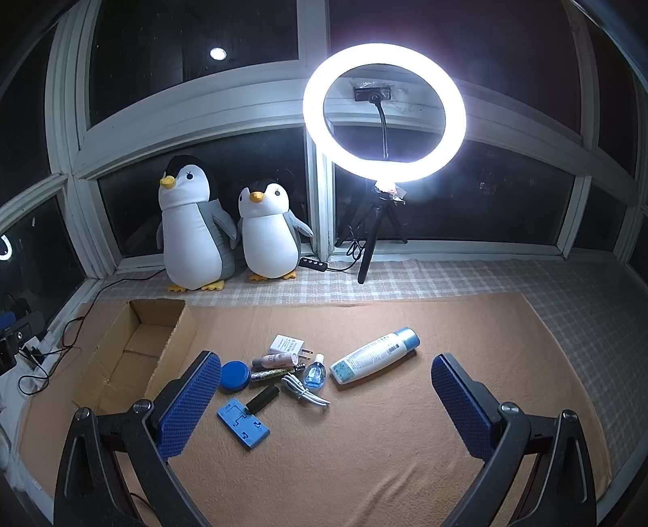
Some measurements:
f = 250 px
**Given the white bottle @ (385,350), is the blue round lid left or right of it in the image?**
left

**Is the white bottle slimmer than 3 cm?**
no

